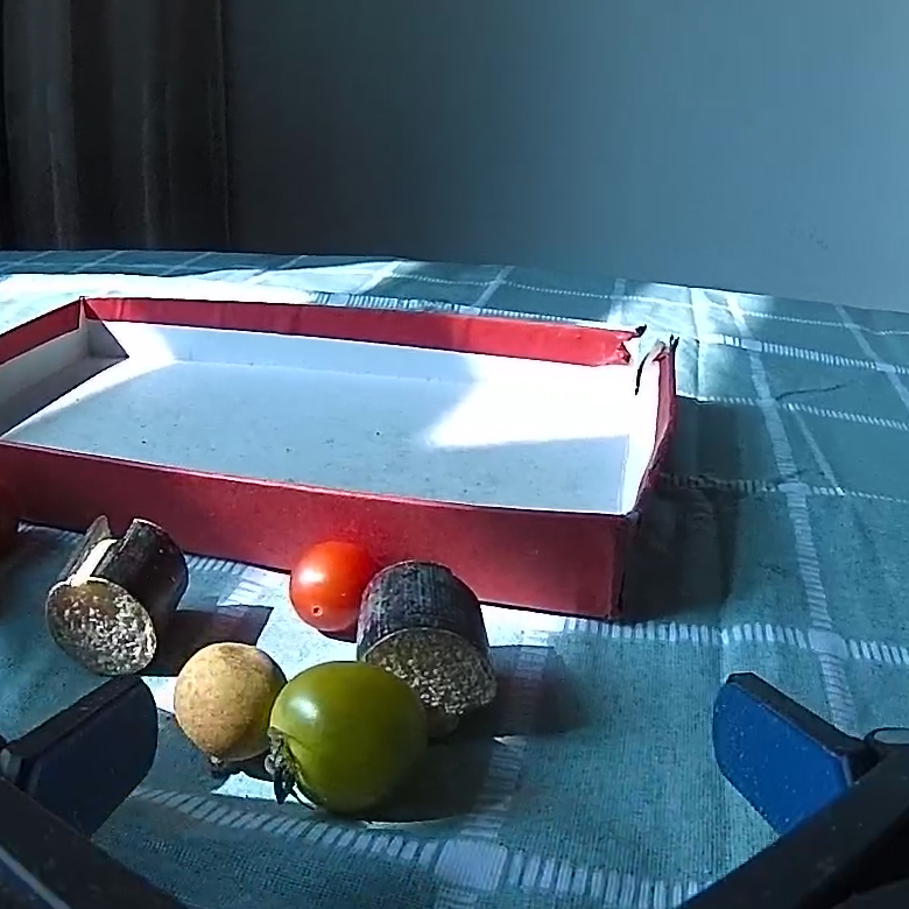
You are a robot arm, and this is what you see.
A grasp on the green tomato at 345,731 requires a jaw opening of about 3.3 centimetres.
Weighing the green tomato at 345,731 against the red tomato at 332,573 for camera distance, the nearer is the green tomato.
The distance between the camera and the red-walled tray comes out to 41.3 centimetres.
